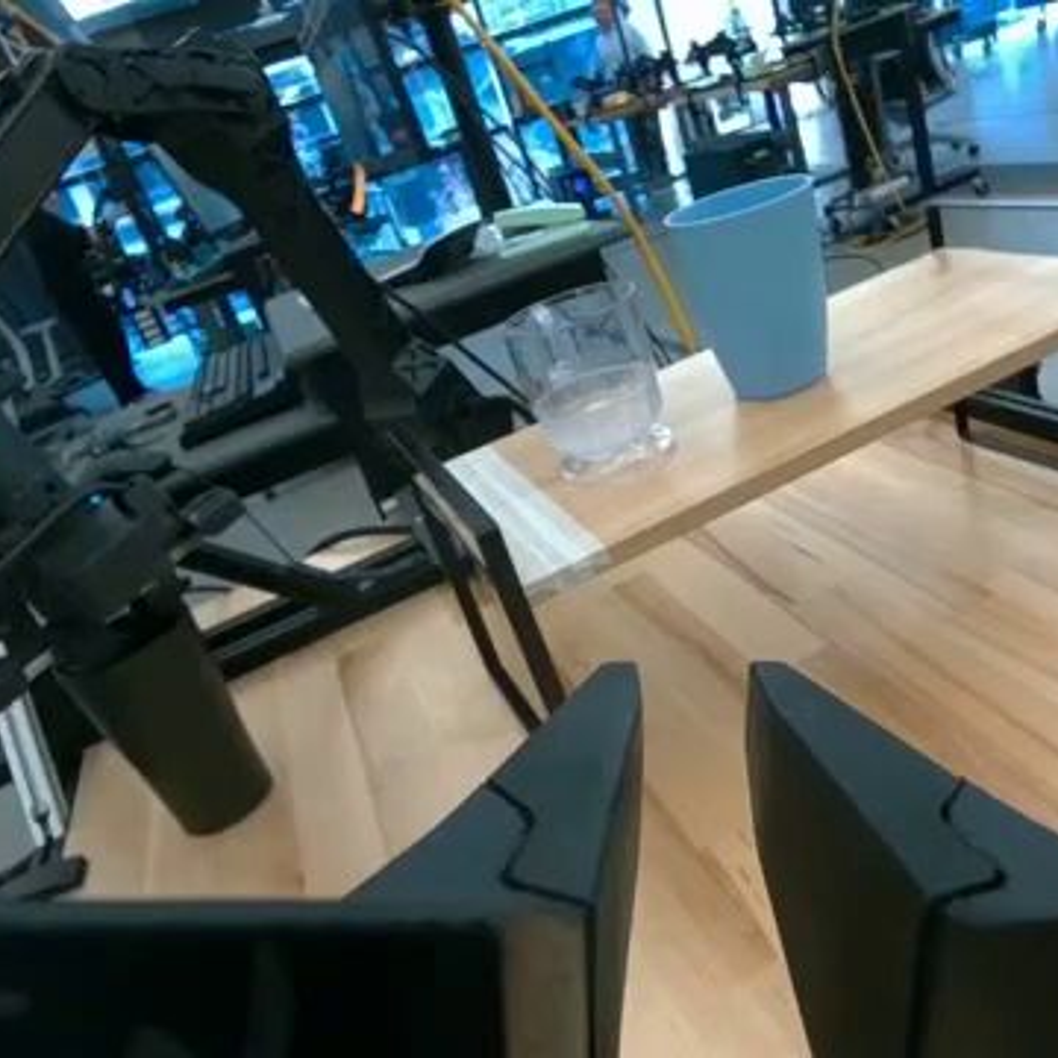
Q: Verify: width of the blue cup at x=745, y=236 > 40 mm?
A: Yes.
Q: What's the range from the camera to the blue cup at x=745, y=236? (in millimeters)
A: Approx. 475 mm.
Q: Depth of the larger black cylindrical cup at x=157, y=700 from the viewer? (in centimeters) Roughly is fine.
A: Approx. 54 cm.
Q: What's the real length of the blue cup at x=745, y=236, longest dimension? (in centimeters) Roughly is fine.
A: Approx. 12 cm.
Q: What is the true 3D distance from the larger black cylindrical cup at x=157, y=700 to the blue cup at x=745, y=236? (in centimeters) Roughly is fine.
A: Approx. 41 cm.
